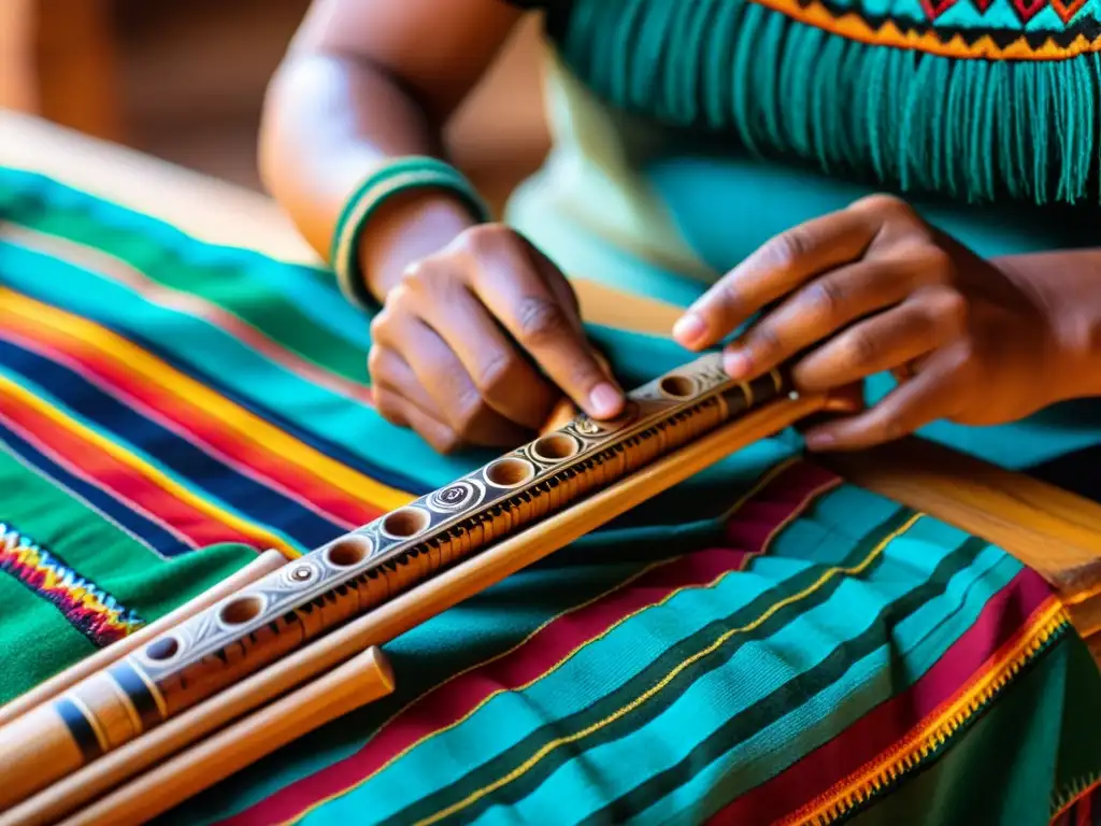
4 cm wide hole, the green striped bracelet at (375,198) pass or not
No

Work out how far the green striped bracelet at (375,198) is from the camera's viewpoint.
85.0 cm

